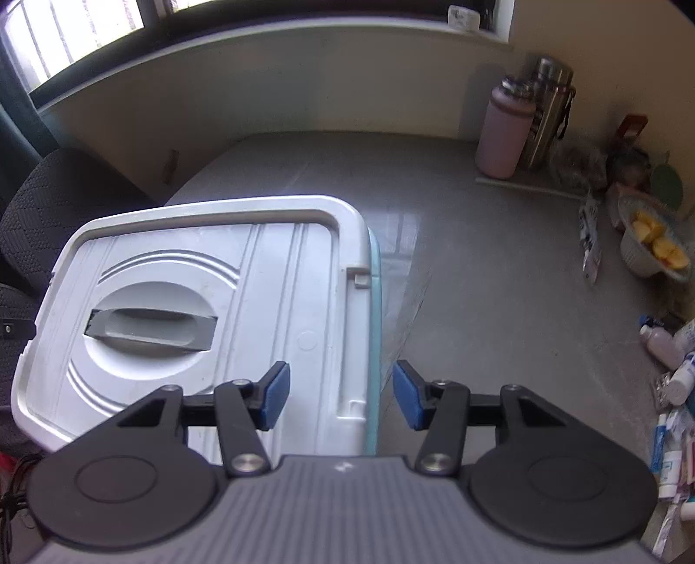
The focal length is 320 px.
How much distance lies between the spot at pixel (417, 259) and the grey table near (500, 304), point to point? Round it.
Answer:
0.14m
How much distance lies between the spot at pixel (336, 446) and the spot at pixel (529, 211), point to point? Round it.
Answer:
0.54m
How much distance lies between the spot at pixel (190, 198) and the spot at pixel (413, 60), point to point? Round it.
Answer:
0.52m
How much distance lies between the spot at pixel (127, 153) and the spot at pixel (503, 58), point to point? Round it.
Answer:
0.99m
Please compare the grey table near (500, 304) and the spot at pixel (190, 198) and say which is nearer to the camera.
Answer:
I'd say the grey table near (500, 304).
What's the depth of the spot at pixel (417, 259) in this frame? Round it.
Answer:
The camera is 0.46m from the spot at pixel (417, 259).
